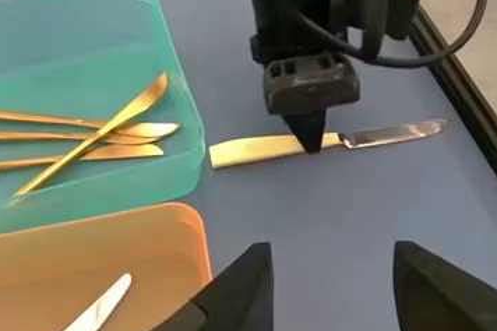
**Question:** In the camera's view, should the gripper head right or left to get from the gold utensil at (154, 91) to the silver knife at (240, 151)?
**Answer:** Right

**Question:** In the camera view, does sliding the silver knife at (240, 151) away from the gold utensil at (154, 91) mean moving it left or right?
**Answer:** Right

